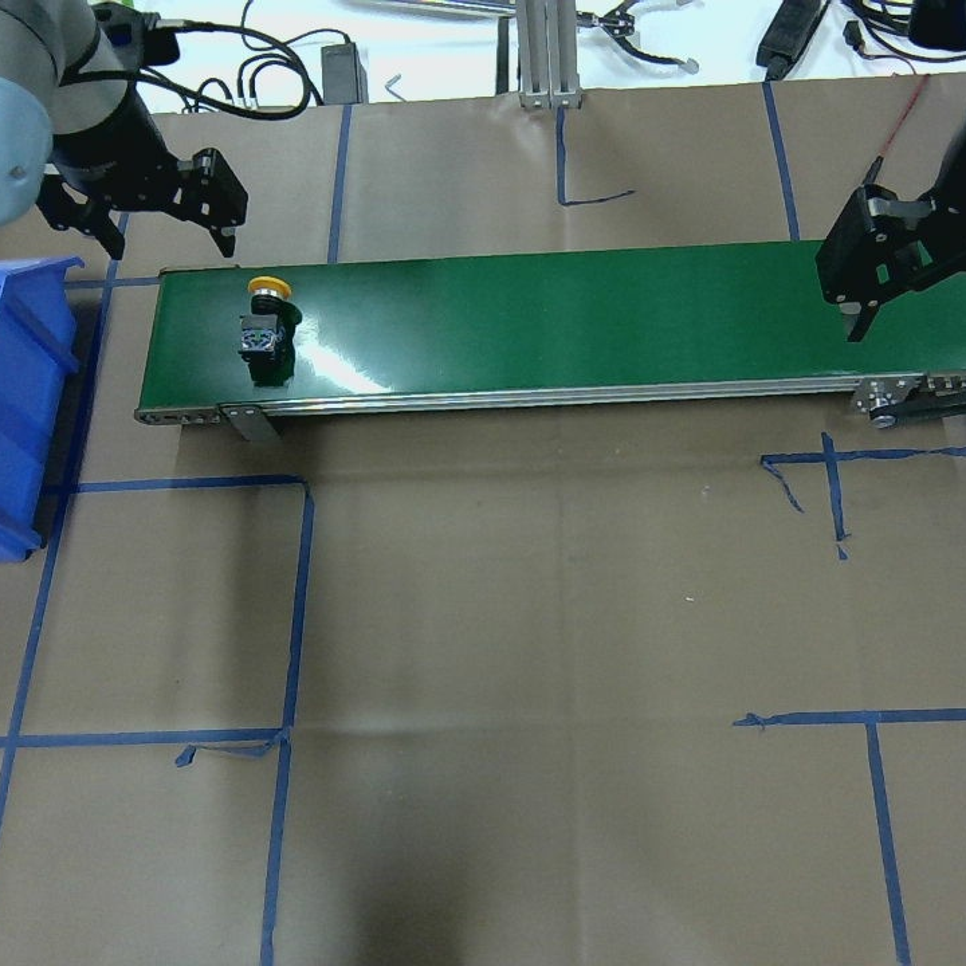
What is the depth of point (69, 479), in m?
0.909
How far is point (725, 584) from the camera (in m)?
0.832
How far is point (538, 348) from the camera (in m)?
0.865
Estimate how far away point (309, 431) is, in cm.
91.4
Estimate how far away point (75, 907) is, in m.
0.748
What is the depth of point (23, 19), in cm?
48.2
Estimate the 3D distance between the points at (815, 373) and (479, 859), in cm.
50.2
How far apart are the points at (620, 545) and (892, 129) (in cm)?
57.8
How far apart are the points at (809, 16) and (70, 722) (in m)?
1.178
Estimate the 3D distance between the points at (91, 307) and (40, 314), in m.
0.107
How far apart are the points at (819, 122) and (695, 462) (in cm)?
44.4
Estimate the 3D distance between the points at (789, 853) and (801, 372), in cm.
40.5
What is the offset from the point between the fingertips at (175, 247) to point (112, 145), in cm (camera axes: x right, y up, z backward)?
1.9, 2.9, 15.2
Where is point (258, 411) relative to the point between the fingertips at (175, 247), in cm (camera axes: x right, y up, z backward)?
3.5, -12.6, -10.8
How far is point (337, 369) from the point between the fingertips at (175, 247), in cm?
17.3
